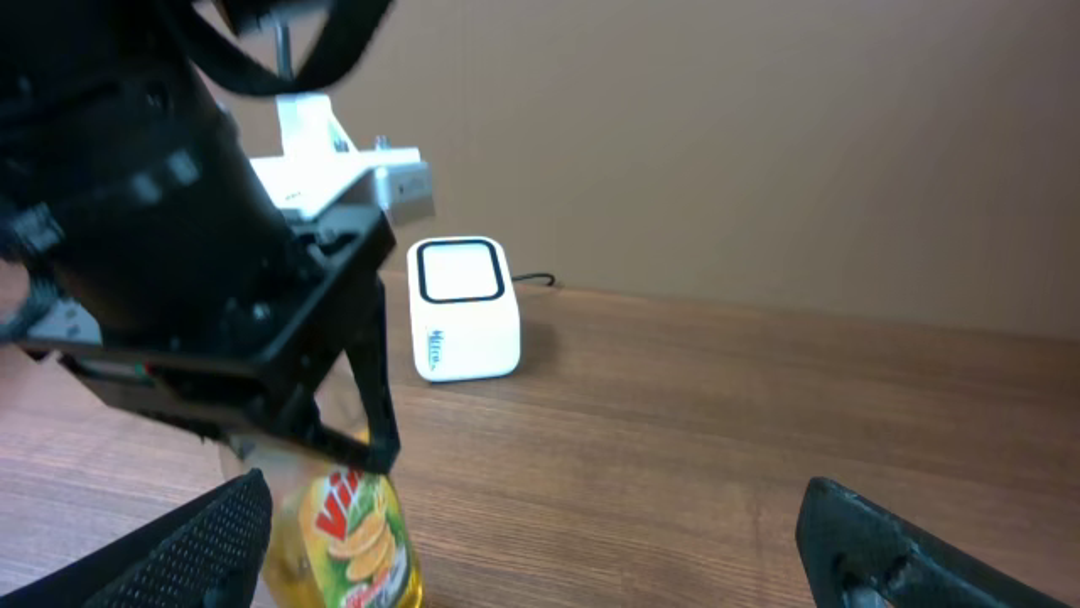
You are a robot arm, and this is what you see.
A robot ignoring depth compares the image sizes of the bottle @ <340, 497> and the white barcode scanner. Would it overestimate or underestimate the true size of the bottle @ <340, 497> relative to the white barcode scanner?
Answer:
overestimate
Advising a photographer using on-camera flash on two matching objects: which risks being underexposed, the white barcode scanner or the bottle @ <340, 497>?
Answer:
the white barcode scanner
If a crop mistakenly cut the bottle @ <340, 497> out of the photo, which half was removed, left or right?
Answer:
left
